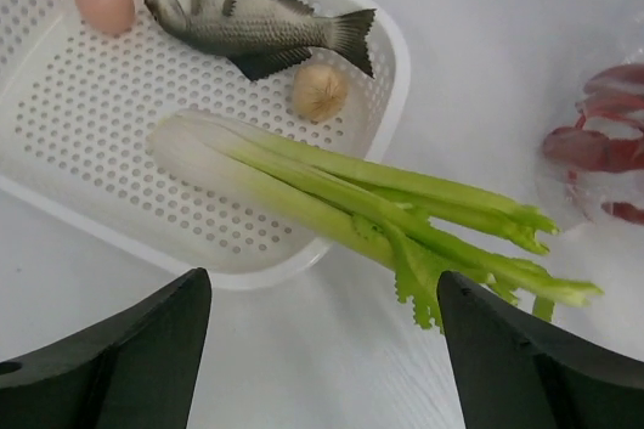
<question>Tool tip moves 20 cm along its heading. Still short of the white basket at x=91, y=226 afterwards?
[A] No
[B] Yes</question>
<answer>[A] No</answer>
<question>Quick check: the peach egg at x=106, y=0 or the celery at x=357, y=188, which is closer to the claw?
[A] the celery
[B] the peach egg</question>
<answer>[A] the celery</answer>
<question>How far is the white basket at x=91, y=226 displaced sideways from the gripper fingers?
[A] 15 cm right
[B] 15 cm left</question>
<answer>[B] 15 cm left</answer>
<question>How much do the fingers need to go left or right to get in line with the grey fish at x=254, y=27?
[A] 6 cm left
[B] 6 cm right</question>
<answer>[A] 6 cm left</answer>
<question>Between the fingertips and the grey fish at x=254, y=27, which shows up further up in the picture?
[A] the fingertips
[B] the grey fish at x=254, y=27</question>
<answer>[B] the grey fish at x=254, y=27</answer>
